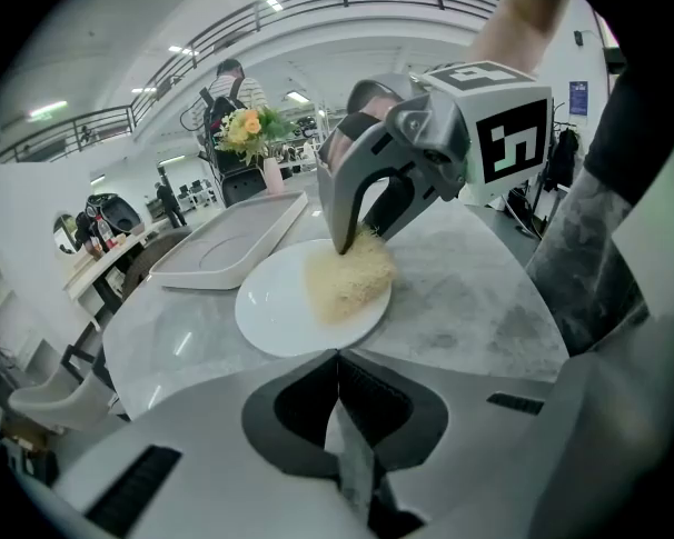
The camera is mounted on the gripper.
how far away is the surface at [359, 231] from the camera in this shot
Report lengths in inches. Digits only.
6.0
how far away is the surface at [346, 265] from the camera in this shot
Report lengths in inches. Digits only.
6.0
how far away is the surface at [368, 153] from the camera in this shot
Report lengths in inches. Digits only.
3.7
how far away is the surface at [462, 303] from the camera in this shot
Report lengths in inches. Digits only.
5.2
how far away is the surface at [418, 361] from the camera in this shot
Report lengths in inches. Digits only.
4.1
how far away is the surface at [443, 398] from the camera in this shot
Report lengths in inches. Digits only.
1.7
